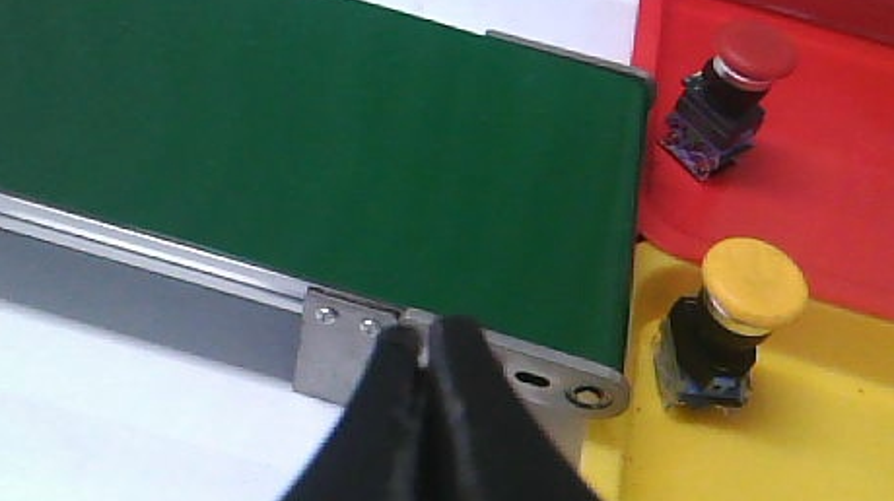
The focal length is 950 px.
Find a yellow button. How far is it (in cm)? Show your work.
Position in the image: (760, 290)
Edge pixels: (724, 242), (785, 323)
Apparent size = sqrt((785 - 724)^2 + (323 - 242)^2) = 101 px
Real size ≈ 3.5 cm
Depth = focal length * real size / apparent size = 950 * 3.5 / 101 = 32.9 cm
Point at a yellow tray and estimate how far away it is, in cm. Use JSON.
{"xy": [877, 490], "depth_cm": 37.8}
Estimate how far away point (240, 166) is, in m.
0.35
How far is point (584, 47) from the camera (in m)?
0.54
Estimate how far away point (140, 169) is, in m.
0.34
